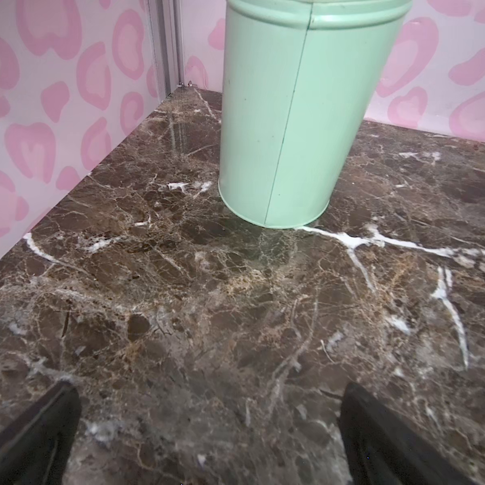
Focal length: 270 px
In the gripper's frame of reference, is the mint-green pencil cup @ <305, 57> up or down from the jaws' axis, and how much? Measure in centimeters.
Move the gripper 10.4 centimeters up.
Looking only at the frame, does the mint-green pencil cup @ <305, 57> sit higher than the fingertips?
Yes.
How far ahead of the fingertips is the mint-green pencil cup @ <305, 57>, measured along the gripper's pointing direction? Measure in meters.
The mint-green pencil cup @ <305, 57>: 0.099 meters.
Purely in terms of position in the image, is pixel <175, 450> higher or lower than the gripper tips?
Pixel <175, 450> is lower in the image.
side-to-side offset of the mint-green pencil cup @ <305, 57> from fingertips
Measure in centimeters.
Close to 5.0 centimeters to the right.
